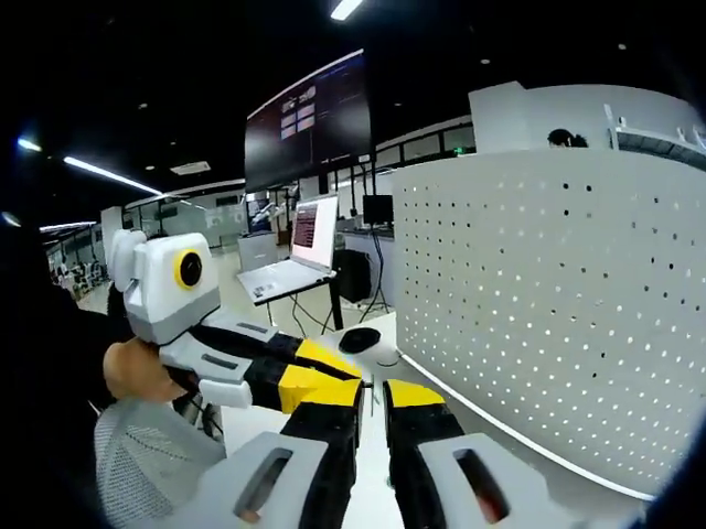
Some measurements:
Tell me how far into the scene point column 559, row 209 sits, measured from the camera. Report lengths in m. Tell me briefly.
Point column 559, row 209 sits about 0.164m away.
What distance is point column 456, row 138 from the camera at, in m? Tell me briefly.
The depth is 3.264m.
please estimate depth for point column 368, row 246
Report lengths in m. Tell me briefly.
Approximately 2.727m.
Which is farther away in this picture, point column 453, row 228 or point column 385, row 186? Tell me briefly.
Point column 385, row 186 sits farther back.
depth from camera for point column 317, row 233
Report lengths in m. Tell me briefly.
0.761m or so.
